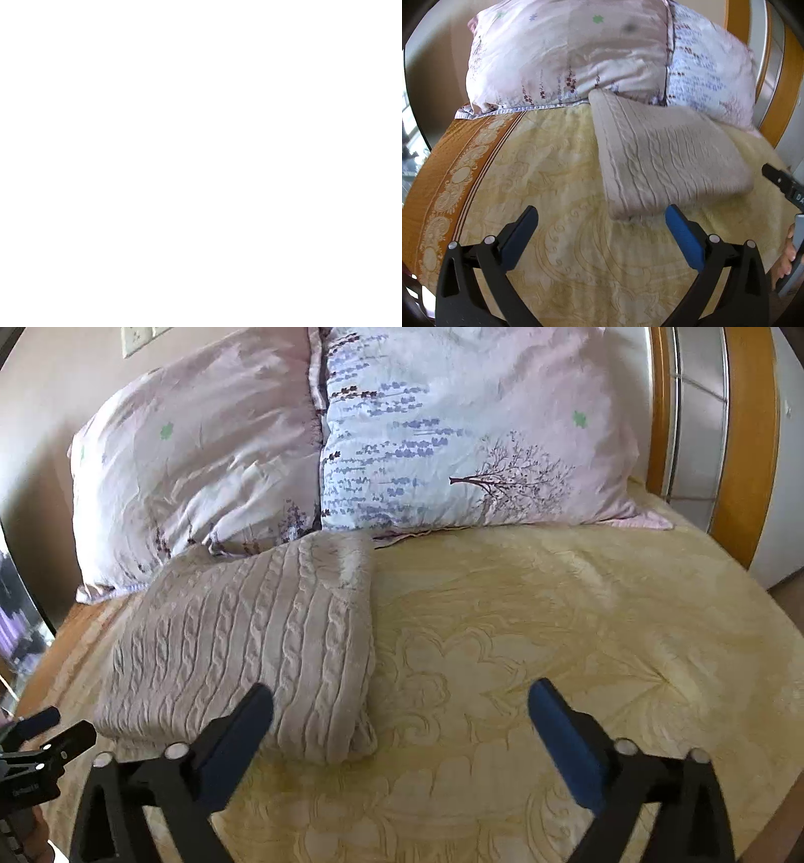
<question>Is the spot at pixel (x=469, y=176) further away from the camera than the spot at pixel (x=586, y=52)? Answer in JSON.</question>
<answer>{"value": false}</answer>
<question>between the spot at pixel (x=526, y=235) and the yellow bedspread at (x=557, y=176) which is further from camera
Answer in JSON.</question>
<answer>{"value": "yellow bedspread at (x=557, y=176)"}</answer>
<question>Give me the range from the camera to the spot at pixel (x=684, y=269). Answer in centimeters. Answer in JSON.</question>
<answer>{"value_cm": 11}</answer>
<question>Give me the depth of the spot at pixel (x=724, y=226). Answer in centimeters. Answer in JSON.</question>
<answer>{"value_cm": 15}</answer>
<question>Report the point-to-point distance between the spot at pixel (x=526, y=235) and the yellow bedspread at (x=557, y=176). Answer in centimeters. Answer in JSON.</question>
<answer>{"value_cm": 11}</answer>
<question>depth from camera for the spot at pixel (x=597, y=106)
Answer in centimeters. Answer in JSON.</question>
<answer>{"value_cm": 22}</answer>
